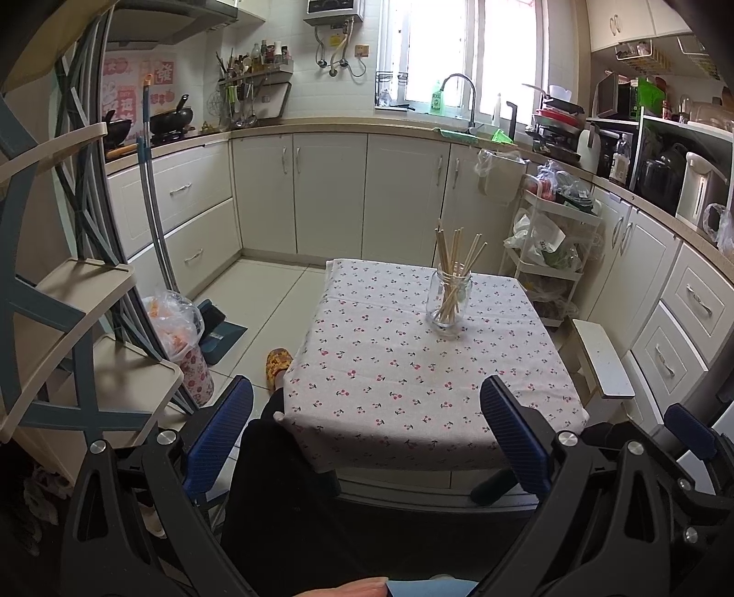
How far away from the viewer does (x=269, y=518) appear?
10.16 inches

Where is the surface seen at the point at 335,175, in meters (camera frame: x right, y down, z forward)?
(-0.145, -0.594, 1.266)

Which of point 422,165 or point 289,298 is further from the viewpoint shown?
point 289,298

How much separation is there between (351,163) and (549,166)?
90.0 centimetres

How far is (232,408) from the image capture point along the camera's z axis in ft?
0.29

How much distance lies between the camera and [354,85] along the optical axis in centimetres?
140.8

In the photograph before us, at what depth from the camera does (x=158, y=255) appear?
0.72 metres

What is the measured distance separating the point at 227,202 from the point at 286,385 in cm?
132.2

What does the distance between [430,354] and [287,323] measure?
0.84m

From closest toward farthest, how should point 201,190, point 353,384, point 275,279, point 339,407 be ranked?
point 339,407 → point 353,384 → point 201,190 → point 275,279

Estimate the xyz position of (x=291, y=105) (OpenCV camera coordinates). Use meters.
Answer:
(-0.492, -1.289, 1.520)

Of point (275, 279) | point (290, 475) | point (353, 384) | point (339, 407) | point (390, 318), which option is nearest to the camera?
point (290, 475)

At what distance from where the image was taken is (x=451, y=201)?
121.7cm

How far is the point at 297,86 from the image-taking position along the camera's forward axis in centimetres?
144.4

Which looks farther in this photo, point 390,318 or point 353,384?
point 390,318

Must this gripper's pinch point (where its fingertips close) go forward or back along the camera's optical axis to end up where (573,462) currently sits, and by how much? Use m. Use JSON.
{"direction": "back", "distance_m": 0.080}

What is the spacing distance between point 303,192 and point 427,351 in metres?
1.14

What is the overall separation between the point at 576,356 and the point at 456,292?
33.36 inches

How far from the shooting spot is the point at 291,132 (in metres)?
1.17

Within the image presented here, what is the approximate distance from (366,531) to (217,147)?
1.67m

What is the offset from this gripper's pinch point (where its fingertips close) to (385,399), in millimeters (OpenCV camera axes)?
(30, 117, 281)

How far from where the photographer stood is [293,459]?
14.05 inches

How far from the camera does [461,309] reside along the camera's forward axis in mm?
544

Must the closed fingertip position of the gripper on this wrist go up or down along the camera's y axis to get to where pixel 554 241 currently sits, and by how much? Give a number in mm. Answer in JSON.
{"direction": "up", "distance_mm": 263}

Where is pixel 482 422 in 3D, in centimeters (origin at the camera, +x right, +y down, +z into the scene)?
(17.7, 18.7, 37.3)

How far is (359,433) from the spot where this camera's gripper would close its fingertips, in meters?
0.28

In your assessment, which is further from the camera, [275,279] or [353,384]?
[275,279]
